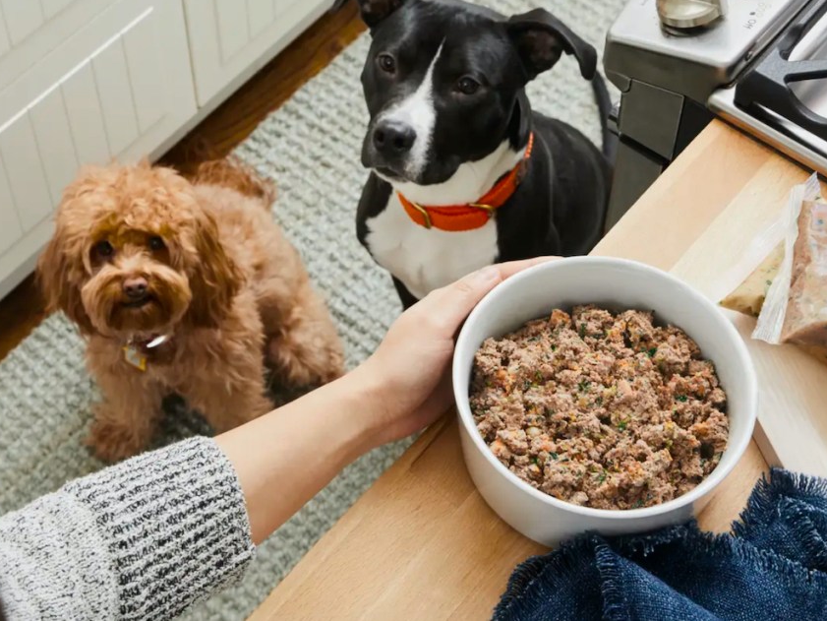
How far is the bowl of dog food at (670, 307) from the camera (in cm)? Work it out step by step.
Edges: (453, 399), (758, 399)
Real size ≈ 20.2 cm
Size in the image = 758 - 453 = 305 px
Focal length ≈ 1070 px
Depth = focal length · real size / size in the image = 1070 · 20.2 / 305 = 70.9 cm
